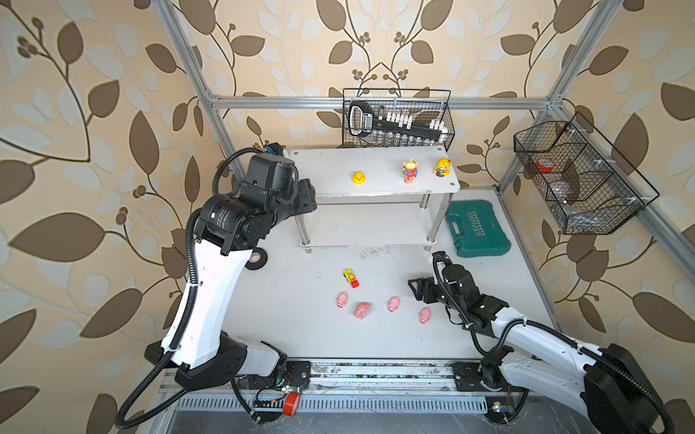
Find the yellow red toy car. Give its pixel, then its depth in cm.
(349, 274), 93.0 cm
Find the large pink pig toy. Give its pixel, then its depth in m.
(361, 310), 0.824 m
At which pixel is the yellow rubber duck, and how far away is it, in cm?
(358, 178), 73.9 cm
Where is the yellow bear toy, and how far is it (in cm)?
(441, 169), 76.0 cm
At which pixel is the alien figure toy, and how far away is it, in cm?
(410, 171), 71.7 cm
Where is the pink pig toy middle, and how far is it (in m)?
(393, 305), 0.862 m
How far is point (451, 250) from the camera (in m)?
1.016
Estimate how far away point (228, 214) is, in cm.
36.1
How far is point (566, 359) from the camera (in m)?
0.457
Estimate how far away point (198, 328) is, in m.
0.367
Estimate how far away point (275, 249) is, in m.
1.009
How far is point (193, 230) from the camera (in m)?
0.374
